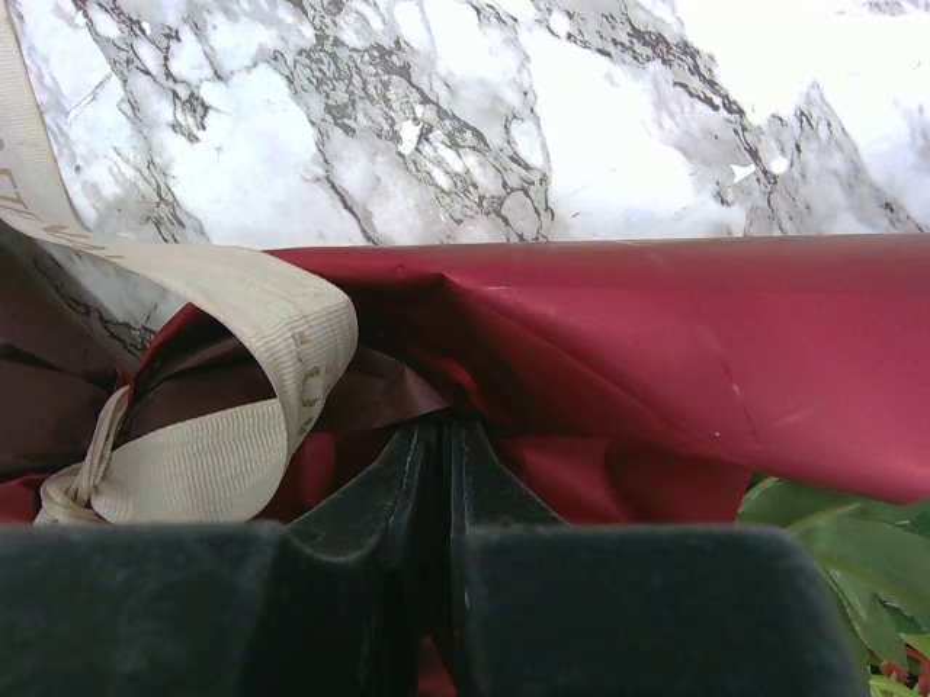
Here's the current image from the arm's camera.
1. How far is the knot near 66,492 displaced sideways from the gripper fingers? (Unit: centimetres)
8.0 centimetres left
